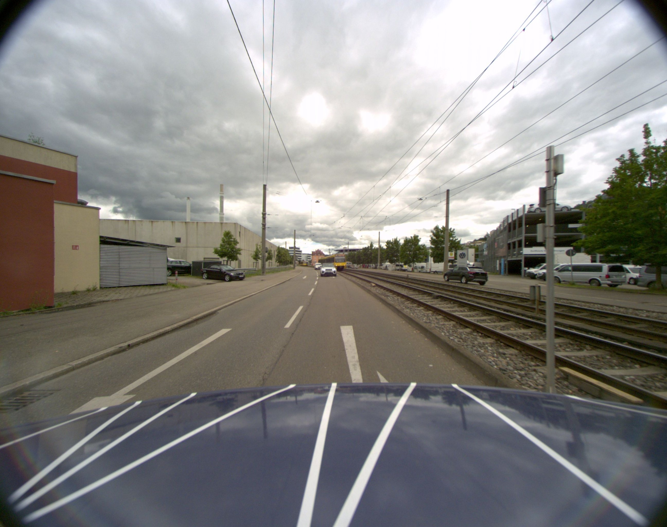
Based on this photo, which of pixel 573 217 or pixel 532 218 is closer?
pixel 573 217

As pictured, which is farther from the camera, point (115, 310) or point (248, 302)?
point (248, 302)

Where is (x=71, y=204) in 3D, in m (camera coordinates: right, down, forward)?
(-13.67, -3.22, 12.16)

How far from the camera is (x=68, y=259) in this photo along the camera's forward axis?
1011 centimetres

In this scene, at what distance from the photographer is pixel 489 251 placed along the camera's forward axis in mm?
51140

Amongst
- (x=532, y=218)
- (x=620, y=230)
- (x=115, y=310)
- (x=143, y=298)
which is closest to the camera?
(x=115, y=310)

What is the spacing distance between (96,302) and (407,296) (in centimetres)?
1312

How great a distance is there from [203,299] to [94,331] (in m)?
5.00

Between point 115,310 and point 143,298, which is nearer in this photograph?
point 115,310

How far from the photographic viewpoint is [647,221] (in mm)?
13382

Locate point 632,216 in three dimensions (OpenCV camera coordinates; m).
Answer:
(17.09, -2.87, 13.44)

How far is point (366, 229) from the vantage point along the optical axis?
2934 cm

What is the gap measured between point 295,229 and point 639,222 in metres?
60.3

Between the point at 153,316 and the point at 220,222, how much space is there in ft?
97.3

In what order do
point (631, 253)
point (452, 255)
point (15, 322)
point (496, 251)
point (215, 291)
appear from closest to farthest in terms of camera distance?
point (15, 322), point (215, 291), point (631, 253), point (452, 255), point (496, 251)

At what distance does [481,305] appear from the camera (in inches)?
336

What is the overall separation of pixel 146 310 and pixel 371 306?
7904 millimetres

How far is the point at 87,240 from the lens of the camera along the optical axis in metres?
10.6

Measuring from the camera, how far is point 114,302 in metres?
9.40

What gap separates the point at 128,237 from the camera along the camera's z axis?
3257 centimetres

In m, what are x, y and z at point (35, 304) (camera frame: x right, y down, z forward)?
(-9.11, 1.15, 7.14)

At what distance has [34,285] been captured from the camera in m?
7.12

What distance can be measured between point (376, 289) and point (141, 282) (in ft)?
43.0
